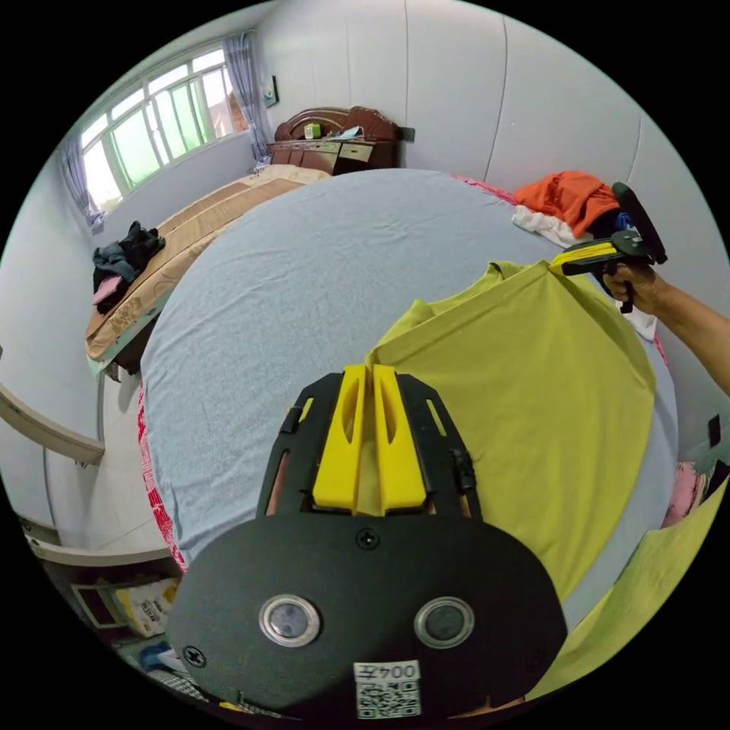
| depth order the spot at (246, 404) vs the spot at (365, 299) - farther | the spot at (365, 299) |
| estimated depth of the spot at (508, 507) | 19.5 centimeters |
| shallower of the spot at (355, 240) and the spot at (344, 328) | the spot at (344, 328) |
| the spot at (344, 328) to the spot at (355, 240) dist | 23.4 centimeters |
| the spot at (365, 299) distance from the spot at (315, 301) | 8.0 centimeters |
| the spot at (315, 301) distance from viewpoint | 32.9 centimeters |
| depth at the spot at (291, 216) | 46.9 centimeters |
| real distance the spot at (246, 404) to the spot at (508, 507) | 35.6 centimeters |
